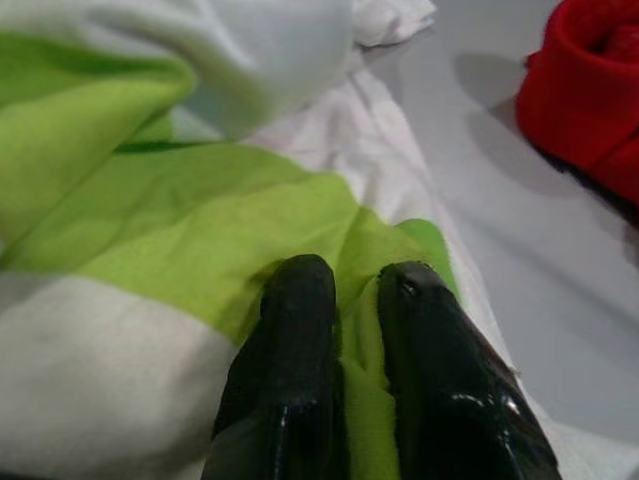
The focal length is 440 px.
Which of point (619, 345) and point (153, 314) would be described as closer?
point (153, 314)

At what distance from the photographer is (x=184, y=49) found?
0.089 meters

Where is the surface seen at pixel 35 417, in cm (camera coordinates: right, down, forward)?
(-4.8, 3.0, 7.3)

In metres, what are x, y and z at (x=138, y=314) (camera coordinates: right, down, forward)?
(-0.036, 0.015, 0.085)

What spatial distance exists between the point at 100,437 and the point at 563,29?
0.253 meters

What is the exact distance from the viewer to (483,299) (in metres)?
0.141

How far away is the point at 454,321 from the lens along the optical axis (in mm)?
70

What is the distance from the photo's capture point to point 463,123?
21.5 cm

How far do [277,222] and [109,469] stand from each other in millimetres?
64

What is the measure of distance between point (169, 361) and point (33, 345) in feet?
0.079

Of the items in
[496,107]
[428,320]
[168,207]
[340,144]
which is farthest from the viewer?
[496,107]

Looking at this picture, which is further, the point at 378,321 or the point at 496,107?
the point at 496,107

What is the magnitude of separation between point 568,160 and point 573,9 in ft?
0.245

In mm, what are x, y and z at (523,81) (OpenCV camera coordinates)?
(113, -87, 238)

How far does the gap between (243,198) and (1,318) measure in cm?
5.8

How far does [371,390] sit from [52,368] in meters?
0.057

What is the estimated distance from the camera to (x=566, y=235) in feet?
0.621

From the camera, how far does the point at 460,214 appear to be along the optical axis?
16.8cm

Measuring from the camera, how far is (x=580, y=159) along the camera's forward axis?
219 millimetres

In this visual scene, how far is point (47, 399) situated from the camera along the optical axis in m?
0.074

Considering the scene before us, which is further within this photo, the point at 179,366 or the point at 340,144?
the point at 340,144

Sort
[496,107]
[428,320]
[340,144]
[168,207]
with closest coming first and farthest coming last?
1. [428,320]
2. [168,207]
3. [340,144]
4. [496,107]

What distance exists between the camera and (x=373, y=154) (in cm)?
16.1
